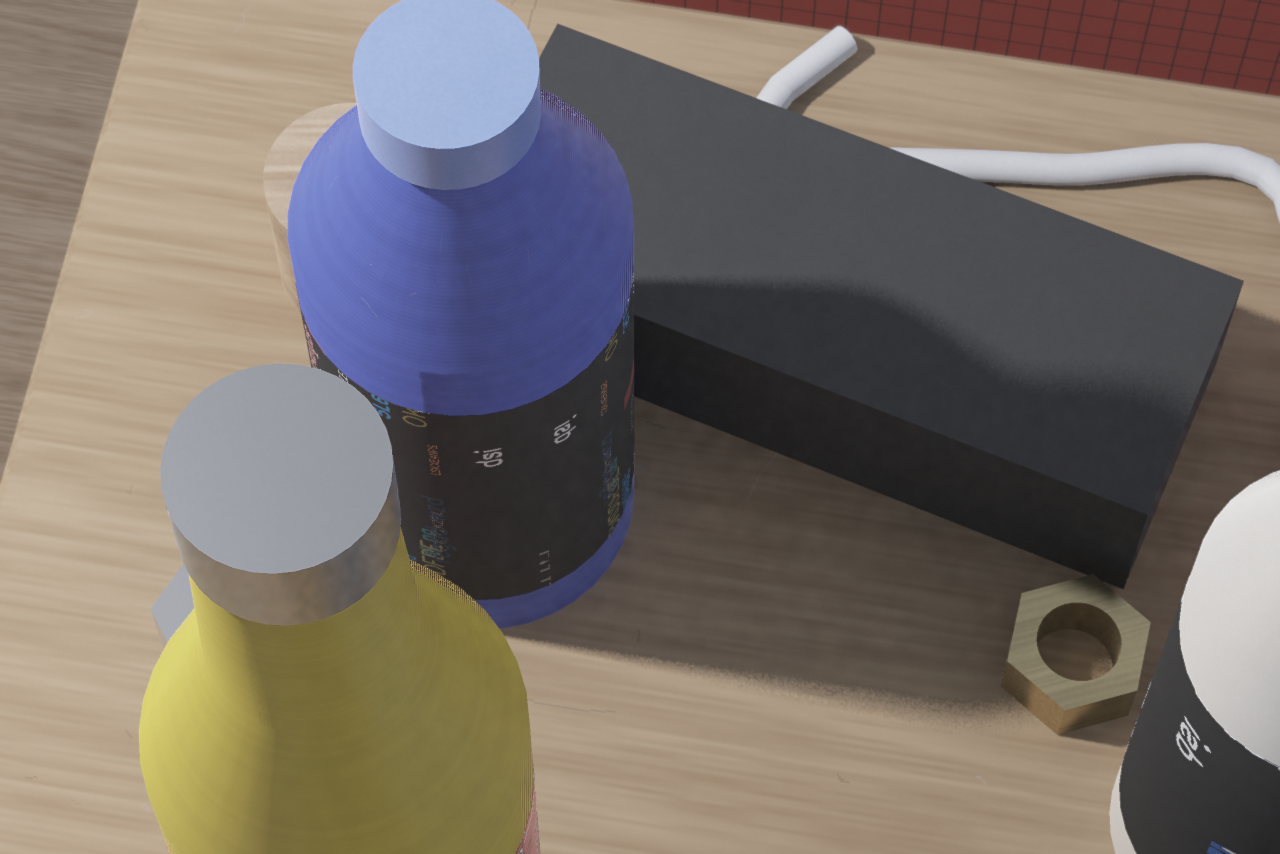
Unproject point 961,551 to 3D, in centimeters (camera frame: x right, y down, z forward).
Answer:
(6.5, 2.5, 68.5)

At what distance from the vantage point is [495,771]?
1.670ft

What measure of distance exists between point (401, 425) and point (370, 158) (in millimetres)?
58

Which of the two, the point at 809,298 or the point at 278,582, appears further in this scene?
the point at 809,298

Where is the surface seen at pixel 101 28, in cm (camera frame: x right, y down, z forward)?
(-24.0, -17.8, 151.2)

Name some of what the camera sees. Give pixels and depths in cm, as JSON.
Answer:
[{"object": "nut", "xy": [1090, 617], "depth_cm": 67.0}]

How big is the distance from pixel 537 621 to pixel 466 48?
0.165 metres

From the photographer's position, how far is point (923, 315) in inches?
26.29

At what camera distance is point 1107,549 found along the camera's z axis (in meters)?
0.669

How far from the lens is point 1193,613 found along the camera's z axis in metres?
0.560

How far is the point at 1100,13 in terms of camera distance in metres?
1.291

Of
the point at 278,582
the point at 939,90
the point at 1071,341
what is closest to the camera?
the point at 278,582

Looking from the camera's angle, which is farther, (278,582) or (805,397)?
(805,397)

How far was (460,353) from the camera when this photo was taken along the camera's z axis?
1.883 ft

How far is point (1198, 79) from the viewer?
1.319 metres

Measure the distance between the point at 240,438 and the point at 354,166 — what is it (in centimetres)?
13.5

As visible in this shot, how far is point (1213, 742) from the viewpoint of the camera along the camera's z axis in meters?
0.574

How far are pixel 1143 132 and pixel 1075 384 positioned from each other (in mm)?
90
